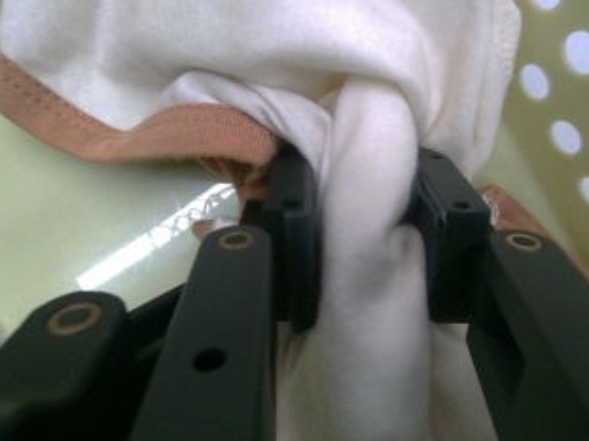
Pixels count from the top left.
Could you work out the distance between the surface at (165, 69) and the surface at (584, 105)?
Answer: 9.4 cm
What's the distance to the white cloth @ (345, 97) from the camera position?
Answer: 9.5 cm
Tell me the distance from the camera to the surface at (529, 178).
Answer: 10.7 cm
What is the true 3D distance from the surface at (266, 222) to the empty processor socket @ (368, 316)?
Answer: not in the image
